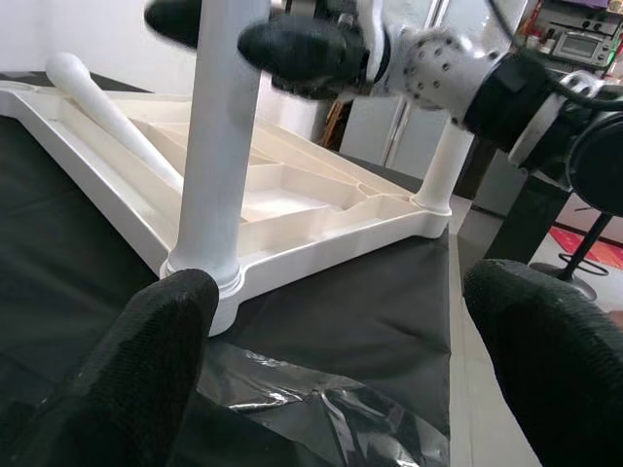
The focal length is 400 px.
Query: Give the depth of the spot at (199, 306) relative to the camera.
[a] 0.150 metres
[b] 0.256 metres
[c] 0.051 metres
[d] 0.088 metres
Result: [d]
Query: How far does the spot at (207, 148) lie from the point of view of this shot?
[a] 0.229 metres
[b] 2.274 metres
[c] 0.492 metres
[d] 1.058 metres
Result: [a]
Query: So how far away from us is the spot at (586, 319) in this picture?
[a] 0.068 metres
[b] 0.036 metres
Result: [a]
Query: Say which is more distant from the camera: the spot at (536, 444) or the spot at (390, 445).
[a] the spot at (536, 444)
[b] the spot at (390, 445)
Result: [b]
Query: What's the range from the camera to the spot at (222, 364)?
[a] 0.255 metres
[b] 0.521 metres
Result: [a]
